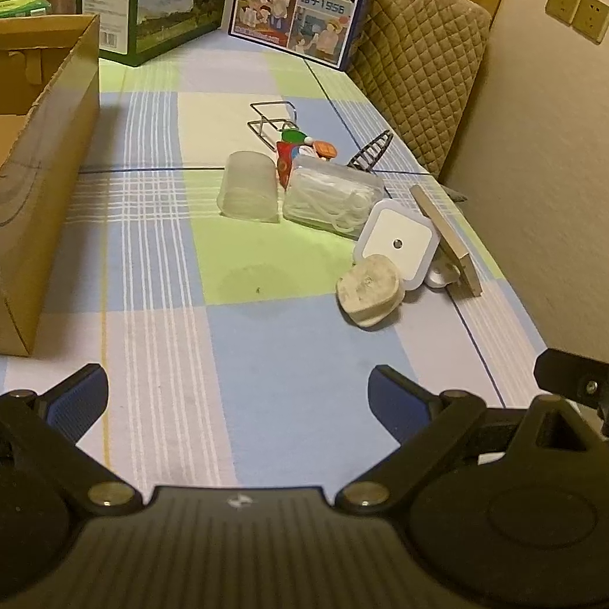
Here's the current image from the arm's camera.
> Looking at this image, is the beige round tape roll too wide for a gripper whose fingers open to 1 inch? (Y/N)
Y
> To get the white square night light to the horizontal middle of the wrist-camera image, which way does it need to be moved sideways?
left
